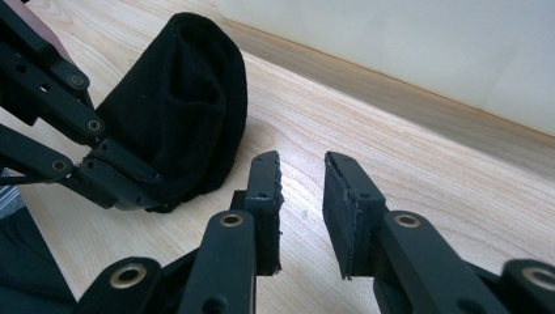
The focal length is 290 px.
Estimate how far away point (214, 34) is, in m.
0.140
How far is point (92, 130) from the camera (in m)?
0.134
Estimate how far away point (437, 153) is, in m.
0.145
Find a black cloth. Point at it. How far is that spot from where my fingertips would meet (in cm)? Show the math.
Where the fingertips would meet: at (299, 178), depth ≈ 11.2 cm
Black cloth: at (172, 111), depth ≈ 13.1 cm
Ahead = object depth - fingertip depth = 13.1 - 11.2 = 1.9 cm
Right of the fingertips ≈ -5.7 cm
Down from the fingertips ≈ -2.9 cm
Straight-line distance = sqrt(ahead^2 + right^2 + down^2) = sqrt(1.9^2 + (-5.7)^2 + (-2.9)^2) = 6.7 cm
